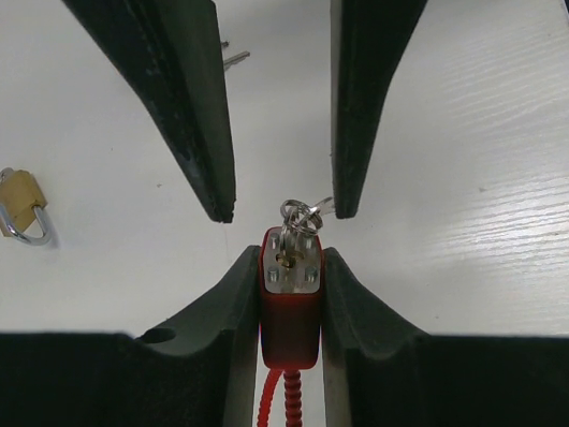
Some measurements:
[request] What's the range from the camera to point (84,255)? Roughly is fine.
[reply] around 35 cm
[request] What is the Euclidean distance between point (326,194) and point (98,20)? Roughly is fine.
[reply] around 22 cm
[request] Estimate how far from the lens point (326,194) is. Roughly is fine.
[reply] around 27 cm
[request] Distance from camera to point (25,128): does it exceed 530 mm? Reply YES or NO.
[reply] NO
